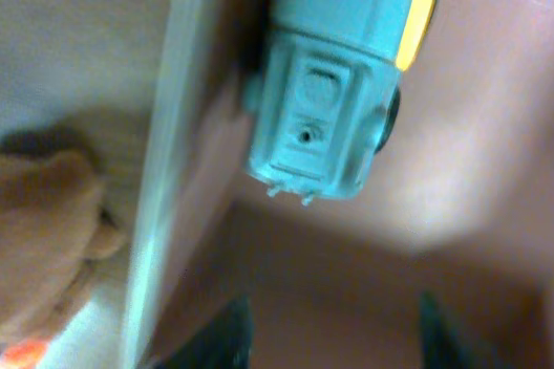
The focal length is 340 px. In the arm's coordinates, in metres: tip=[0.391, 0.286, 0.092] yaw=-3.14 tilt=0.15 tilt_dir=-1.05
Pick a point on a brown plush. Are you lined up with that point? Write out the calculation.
Brown plush: at (55, 235)
Going straight down, the gripper lands at: (340, 196)
Error right in the picture: about -0.142 m
Error up in the picture: about -0.013 m
Picture right, in the arm's axes = (cos(yaw), sin(yaw)) = (cos(-3.14), sin(-3.14)) = (-1.000, -0.002)
Picture up, in the arm's axes = (-sin(yaw), cos(yaw)) = (0.002, -1.000)
Move = error right * picture right + error up * picture up = -0.142 * (-1.000, -0.002) + (-0.013) * (0.002, -1.000) = (0.142, 0.013) m
Target = tip + move = (0.391, 0.286) + (0.142, 0.013) = (0.533, 0.299) m
Distance to move = sqrt(0.142^2 + 0.013^2) = 0.143 m
Lined up (within 0.02 m)? 0.143 >= 0.02, so no
